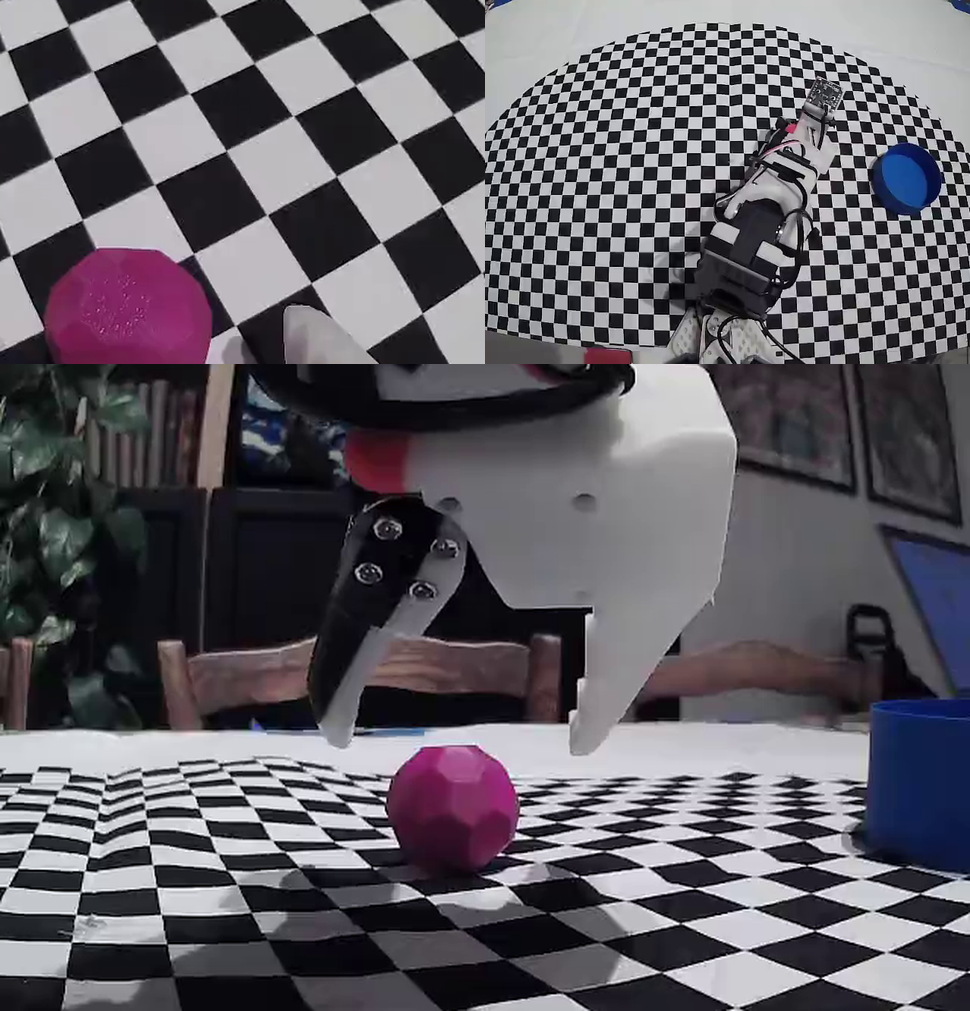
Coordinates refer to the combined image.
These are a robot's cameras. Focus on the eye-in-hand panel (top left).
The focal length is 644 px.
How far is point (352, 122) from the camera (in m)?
0.164
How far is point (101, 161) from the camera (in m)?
0.160
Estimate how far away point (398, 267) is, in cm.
15.0
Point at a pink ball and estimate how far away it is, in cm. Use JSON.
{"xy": [129, 326], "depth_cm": 11.3}
